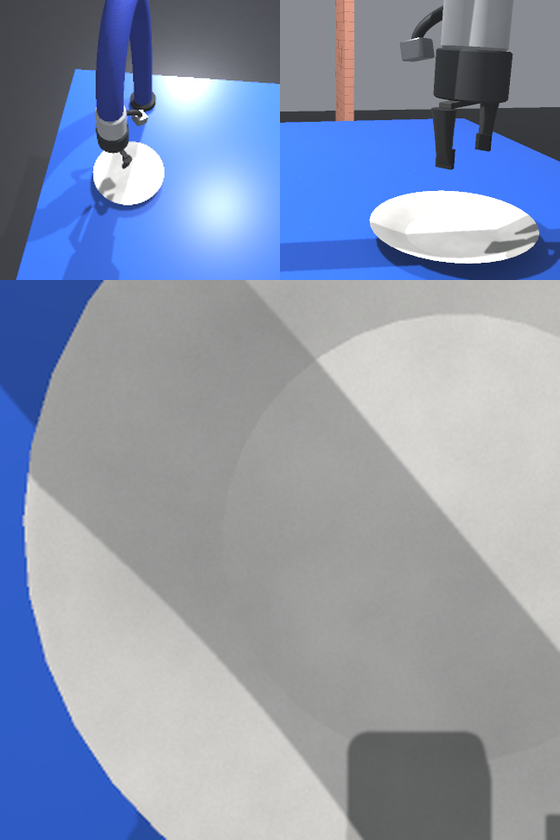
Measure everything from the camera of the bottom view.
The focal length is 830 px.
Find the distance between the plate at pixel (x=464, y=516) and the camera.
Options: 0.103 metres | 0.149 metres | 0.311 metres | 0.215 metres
0.215 metres
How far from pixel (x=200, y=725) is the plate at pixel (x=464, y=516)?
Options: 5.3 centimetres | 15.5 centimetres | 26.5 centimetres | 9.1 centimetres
9.1 centimetres
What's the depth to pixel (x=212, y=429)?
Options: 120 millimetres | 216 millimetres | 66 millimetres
216 millimetres
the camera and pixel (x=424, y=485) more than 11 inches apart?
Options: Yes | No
No
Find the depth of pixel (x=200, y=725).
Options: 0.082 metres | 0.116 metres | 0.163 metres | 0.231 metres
0.231 metres
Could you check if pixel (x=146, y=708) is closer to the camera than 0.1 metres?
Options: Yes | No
No
